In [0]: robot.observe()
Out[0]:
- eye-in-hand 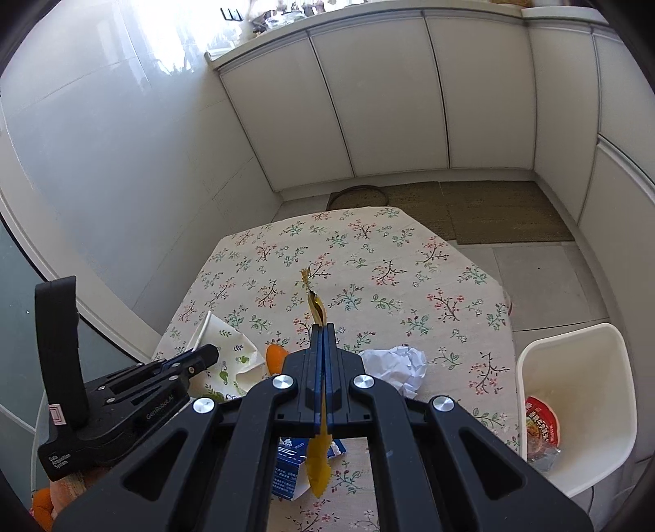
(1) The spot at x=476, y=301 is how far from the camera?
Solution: 30.6 centimetres
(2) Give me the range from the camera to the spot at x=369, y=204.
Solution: 99.7 centimetres
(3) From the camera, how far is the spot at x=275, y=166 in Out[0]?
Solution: 105.1 centimetres
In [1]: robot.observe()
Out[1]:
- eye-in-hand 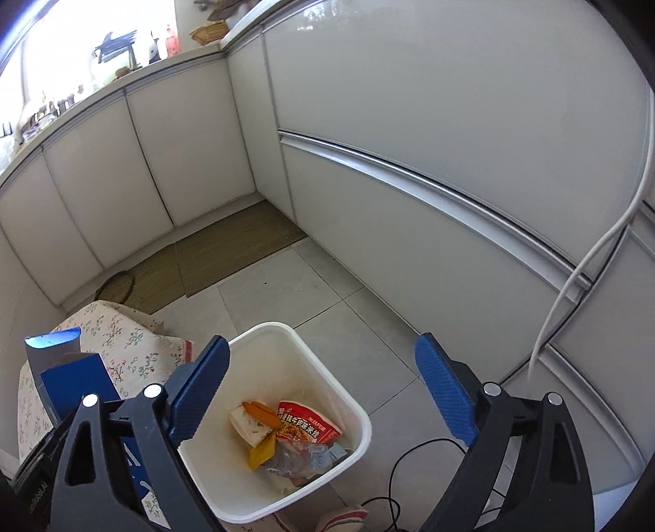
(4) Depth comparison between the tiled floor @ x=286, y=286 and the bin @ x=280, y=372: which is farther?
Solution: The tiled floor
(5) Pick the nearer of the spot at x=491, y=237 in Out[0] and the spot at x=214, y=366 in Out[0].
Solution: The spot at x=214, y=366 in Out[0]
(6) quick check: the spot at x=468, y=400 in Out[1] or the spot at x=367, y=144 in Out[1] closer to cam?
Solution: The spot at x=468, y=400 in Out[1]
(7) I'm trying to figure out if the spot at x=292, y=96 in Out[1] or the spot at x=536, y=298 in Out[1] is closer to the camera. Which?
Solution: The spot at x=536, y=298 in Out[1]
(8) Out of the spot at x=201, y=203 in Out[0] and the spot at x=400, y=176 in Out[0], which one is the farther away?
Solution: The spot at x=400, y=176 in Out[0]
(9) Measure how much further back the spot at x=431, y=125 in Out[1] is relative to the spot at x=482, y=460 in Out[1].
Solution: 21.3 centimetres
